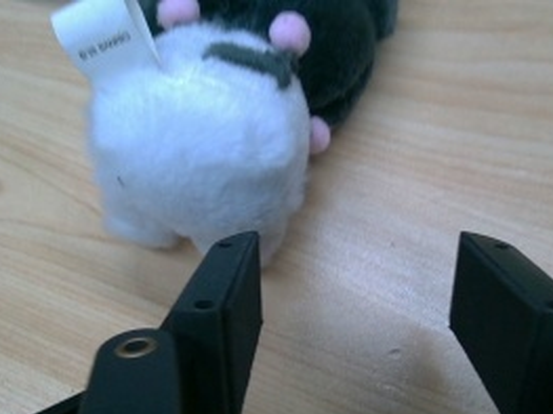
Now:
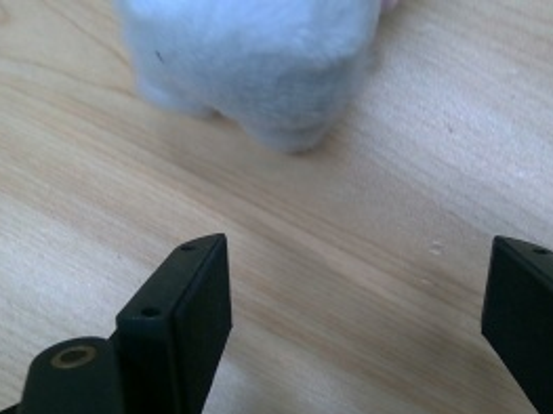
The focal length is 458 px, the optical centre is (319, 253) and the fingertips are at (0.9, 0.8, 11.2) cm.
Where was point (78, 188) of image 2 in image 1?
[41, 325]
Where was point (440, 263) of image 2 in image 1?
[400, 368]
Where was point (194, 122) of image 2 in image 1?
[157, 257]
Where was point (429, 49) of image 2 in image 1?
[364, 184]
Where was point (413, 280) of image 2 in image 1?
[374, 386]
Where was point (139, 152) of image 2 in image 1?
[104, 287]
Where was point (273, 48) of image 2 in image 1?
[214, 161]
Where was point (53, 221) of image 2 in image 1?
[10, 360]
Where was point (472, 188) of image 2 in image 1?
[420, 292]
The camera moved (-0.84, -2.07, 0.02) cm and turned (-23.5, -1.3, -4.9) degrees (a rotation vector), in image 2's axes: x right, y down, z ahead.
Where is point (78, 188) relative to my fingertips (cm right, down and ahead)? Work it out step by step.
Same point in image 1: (41, 325)
Lens distortion: small
With the camera's turn undone = (41, 325) rotated by (23.5, 1.3, 4.9) degrees = (50, 110)
Parallax in y = 110 - 188 = -78 px
Pixels from centre = 110 - 253 = -143 px
Depth = (focal length * move down - pixels from centre * move ahead) / parallax = (458 * (-2.07) - (-143) * 0.02) / (-78) = (-948.06 - (-2.86)) / (-78) = -945.2 / (-78) = 12.1 cm
Right of the camera = (x - centre x) * depth / focal length = (78 - 319) * 12.1 / 458 = -6.4 cm
Down from the camera = (y - centre y) * depth / focal length = (188 - 253) * 12.1 / 458 = -1.7 cm
From the fingertips = (right, down, depth) - fingertips = (-6.4, -1.7, 12.1) - (0.9, 0.8, 11.2) = (-7.3, -2.5, 0.9) cm
Between the fingers? no
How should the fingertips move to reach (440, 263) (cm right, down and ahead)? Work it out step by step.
Same point in image 1: (400, 368)
Lens distortion: small
With the camera's turn undone = (400, 368) rotated by (23.5, 1.3, 4.9) degrees = (407, 184)
Parallax in y = 184 - 263 = -79 px
Pixels from centre = 184 - 253 = -69 px
Depth = (focal length * move down - pixels from centre * move ahead) / parallax = (458 * (-2.07) - (-69) * 0.02) / (-79) = (-948.06 - (-1.38)) / (-79) = -946.68 / (-79) = 12.0 cm
Right of the camera = (x - centre x) * depth / focal length = (440 - 319) * 12.0 / 458 = 3.2 cm
Down from the camera = (y - centre y) * depth / focal length = (263 - 253) * 12.0 / 458 = 0.3 cm
From the fingertips = (right, down, depth) - fingertips = (3.2, 0.3, 12.0) - (0.9, 0.8, 11.2) = (2.3, -0.5, 0.8) cm
Between the fingers? maybe
